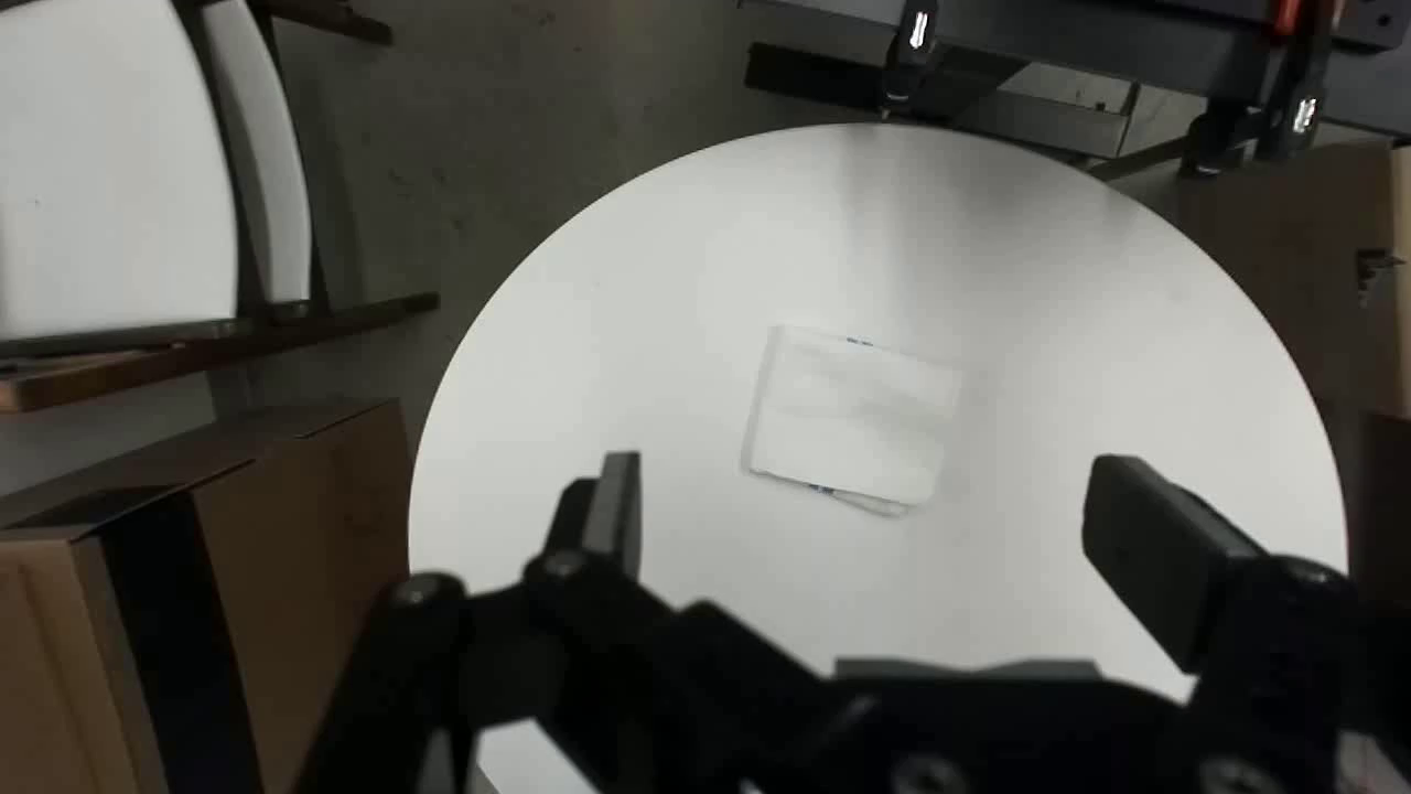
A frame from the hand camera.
Measure the width of the folded cloth seen at (854, 419) from the image.
The physical width of the folded cloth seen at (854, 419) comes out to 0.178 m.
How far does the camera sit from the table seen at (618, 331)?
The table seen at (618, 331) appears at a camera distance of 0.770 m.
How far is the table seen at (618, 331) to the folded cloth seen at (854, 419)?
distance from the table seen at (618, 331) to the folded cloth seen at (854, 419) is roughly 0.236 m
